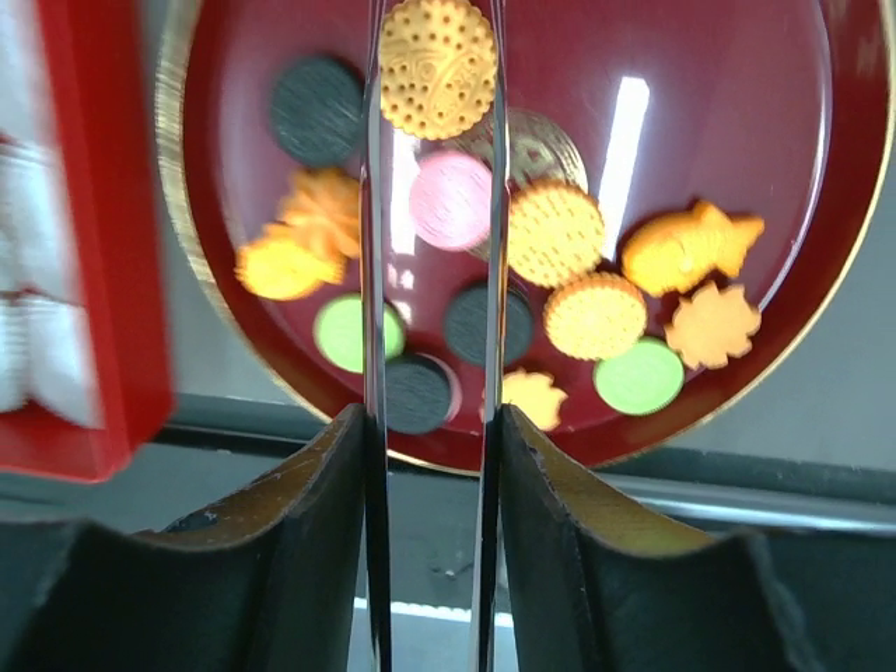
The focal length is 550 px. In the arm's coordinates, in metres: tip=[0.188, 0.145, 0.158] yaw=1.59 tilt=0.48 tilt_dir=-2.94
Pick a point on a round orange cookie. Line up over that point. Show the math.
Round orange cookie: at (436, 56)
Spot straight below the gripper: (464, 272)
Error right in the image ≈ -0.008 m
Error up in the image ≈ 0.093 m
Image right, in the arm's axes = (cos(yaw), sin(yaw)) = (cos(1.59), sin(1.59)) = (-0.019, 1.000)
Image up, in the arm's axes = (-sin(yaw), cos(yaw)) = (-1.000, -0.019)
Move = error right × image right + error up × image up = -0.008 × (-0.019, 1.000) + 0.093 × (-1.000, -0.019) = (-0.093, -0.010) m
Target = tip + move = (0.188, 0.145) + (-0.093, -0.010) = (0.095, 0.135) m
Length of the move = √((-0.093)² + (-0.010)²) = 0.094 m
Already lined up (within 0.02 m)? 0.094 ≥ 0.02, so no
